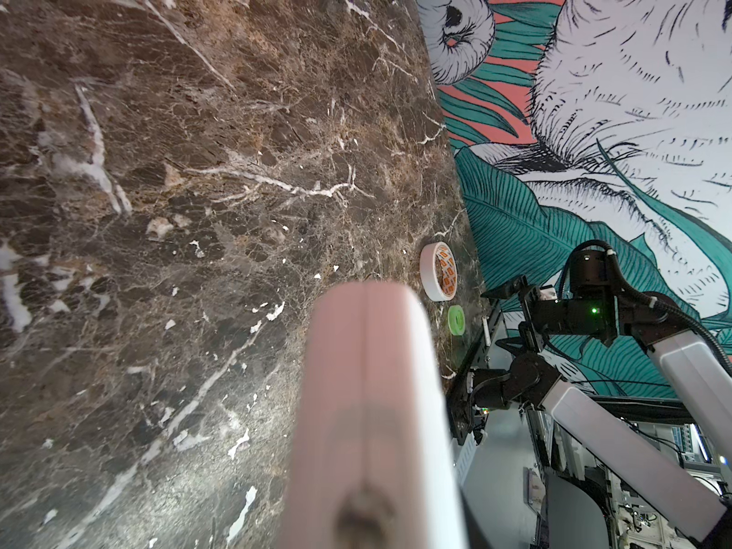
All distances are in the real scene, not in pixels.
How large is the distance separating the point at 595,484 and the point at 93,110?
1.75 metres

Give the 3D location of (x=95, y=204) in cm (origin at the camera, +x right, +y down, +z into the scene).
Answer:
(-15.5, -3.8, 18.7)

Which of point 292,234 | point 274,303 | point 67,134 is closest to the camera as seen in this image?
point 67,134

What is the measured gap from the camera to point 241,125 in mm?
268

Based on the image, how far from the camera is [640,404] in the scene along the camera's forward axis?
0.66 metres

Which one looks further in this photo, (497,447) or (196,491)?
(497,447)

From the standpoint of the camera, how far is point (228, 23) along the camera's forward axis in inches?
10.62

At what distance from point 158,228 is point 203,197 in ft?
0.13

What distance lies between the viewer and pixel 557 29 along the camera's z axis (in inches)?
22.14

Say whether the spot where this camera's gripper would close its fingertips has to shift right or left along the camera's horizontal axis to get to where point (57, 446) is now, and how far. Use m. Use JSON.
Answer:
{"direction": "left", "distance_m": 0.158}

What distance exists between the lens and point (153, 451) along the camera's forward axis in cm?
19.5

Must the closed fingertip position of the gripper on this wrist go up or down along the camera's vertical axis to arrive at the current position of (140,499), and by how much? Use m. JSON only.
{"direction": "down", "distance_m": 0.072}

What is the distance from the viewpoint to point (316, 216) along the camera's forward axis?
32.2cm

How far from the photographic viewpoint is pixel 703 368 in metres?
0.36

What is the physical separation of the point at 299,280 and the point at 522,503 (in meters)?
0.79

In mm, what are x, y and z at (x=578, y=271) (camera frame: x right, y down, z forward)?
(349, -4, 482)

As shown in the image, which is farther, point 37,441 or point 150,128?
point 150,128

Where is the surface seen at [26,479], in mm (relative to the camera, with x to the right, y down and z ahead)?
(-157, 89, 157)

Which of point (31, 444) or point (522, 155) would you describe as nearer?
point (31, 444)

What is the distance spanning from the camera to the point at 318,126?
13.48 inches

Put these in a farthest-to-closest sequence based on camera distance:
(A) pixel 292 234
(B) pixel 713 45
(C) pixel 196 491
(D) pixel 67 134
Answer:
(B) pixel 713 45
(A) pixel 292 234
(C) pixel 196 491
(D) pixel 67 134

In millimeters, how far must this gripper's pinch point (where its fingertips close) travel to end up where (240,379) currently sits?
177

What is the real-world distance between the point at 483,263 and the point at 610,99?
403mm

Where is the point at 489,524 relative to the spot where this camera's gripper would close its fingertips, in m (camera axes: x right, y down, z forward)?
(0.220, 0.374, 0.461)

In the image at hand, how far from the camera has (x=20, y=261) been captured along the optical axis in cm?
16.3

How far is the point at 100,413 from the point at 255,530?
132mm

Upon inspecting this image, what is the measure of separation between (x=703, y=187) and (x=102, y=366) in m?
0.85
